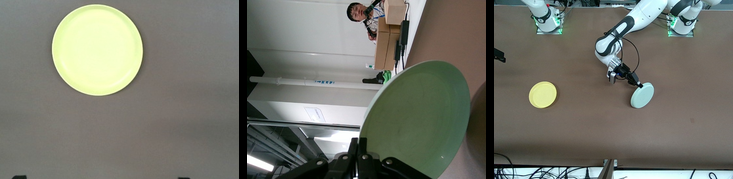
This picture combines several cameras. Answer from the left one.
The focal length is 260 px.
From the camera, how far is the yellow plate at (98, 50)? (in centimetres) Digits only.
52.5

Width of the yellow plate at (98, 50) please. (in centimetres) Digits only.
18.5

